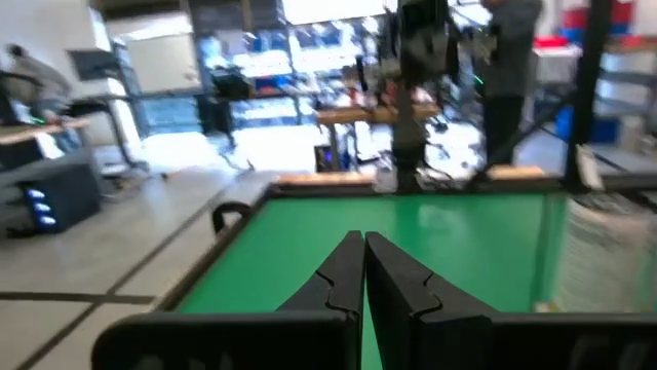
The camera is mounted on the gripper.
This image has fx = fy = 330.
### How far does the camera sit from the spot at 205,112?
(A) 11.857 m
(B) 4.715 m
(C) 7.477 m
B

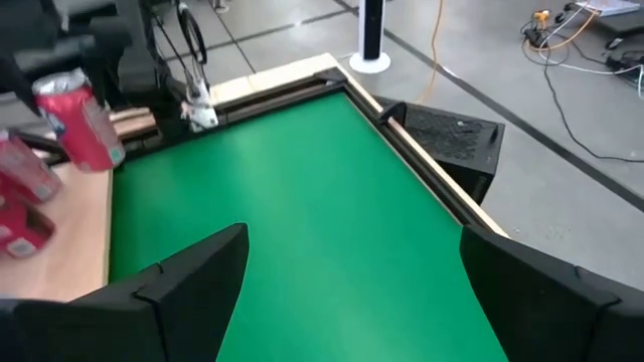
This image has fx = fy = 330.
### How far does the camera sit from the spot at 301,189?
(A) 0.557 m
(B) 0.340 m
A

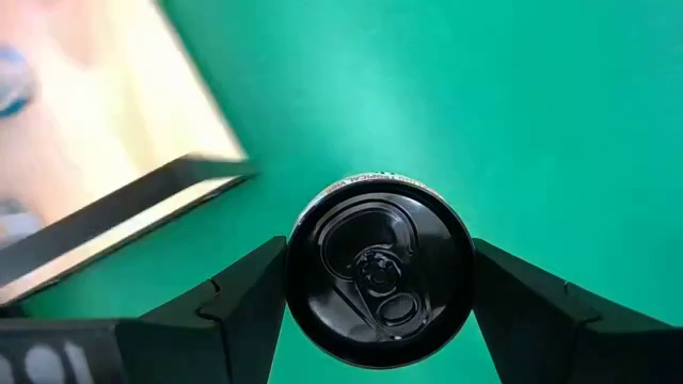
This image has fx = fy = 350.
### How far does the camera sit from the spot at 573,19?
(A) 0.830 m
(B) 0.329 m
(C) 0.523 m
B

